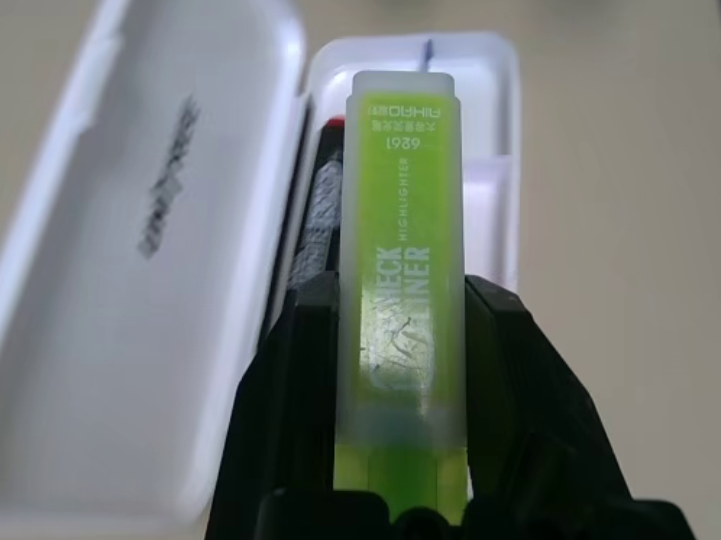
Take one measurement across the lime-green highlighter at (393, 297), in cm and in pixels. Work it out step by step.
True size ≈ 2.2 cm
Edges: (340, 297), (462, 297)
Size in pixels = 462 - 340 = 122 px
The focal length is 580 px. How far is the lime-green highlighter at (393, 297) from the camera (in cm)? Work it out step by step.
Depth = focal length * true size / size in pixels = 580 * 2.2 / 122 = 10.5 cm
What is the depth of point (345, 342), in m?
0.102
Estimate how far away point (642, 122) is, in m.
0.225
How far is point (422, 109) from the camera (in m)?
0.112
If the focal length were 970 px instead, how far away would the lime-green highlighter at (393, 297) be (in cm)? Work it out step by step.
Depth = focal length * true size / size in pixels = 970 * 2.2 / 122 = 17.5 cm
